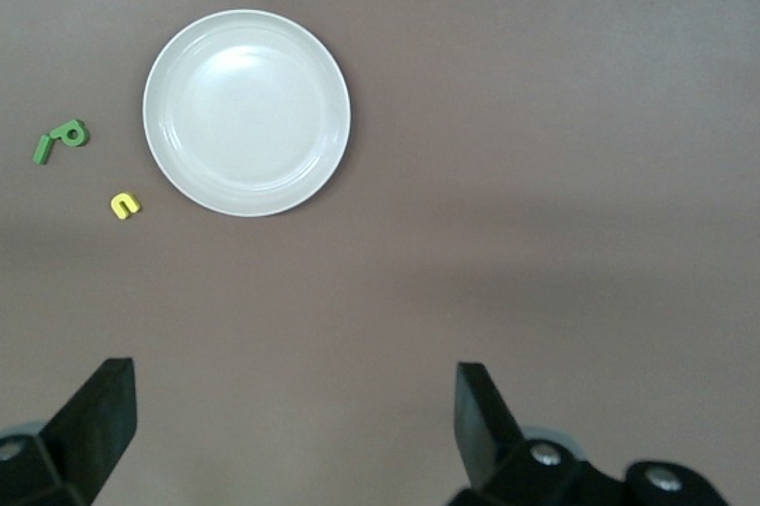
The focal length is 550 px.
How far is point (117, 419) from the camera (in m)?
0.137
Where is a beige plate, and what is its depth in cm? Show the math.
Location: (246, 113)
Opposite edges: (143, 113), (351, 113)
Size in the image = 351 - 143 = 208 px
Real size: about 20.1 cm
Depth = focal length * real size / size in the image = 550 * 20.1 / 208 = 53.1 cm
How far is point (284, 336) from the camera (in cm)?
59.3
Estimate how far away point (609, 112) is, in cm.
54.8
